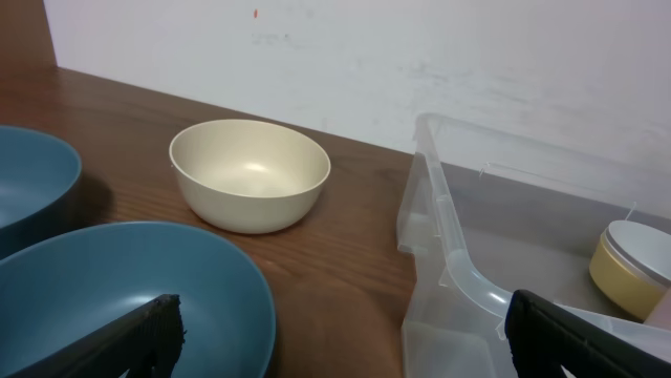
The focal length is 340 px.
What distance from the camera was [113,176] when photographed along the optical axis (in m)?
0.388

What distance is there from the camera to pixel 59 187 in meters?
0.314

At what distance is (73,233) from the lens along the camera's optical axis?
0.746 feet

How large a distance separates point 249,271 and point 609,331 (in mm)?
205

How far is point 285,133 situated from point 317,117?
193 mm

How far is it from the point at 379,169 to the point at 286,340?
33.7 cm

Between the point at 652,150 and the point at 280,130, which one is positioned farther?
the point at 652,150

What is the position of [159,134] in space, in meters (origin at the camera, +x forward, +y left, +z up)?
(0.491, 0.259, 0.080)

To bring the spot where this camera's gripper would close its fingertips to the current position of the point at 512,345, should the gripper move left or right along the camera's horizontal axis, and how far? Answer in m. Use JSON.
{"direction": "right", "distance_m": 0.044}

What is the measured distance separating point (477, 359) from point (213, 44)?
58.8cm

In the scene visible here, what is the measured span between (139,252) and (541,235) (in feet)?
1.490

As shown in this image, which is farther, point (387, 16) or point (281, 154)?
point (387, 16)

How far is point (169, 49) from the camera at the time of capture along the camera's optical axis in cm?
58.5

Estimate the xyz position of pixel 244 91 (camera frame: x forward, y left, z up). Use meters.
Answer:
(0.607, 0.168, 0.175)

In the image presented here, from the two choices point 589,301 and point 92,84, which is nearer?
point 589,301

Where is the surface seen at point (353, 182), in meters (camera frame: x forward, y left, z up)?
(0.498, -0.022, 0.011)

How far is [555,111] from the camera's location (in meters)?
0.559

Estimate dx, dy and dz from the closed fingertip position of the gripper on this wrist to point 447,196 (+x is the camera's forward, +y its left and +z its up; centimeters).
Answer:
(13.5, -7.4, 2.9)

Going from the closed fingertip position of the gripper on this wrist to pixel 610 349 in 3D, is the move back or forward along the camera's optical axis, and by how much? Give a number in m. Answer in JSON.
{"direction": "back", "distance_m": 0.035}

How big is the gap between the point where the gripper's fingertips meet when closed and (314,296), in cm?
22.2

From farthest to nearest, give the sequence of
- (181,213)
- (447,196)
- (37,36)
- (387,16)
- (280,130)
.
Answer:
(37,36) > (387,16) > (280,130) > (181,213) > (447,196)

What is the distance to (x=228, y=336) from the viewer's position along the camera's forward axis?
243mm

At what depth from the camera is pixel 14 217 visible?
30.7cm

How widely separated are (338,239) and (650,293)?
319 mm

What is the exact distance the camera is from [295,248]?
356 mm

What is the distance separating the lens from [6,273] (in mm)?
202

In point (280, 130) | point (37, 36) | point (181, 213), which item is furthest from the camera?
point (37, 36)
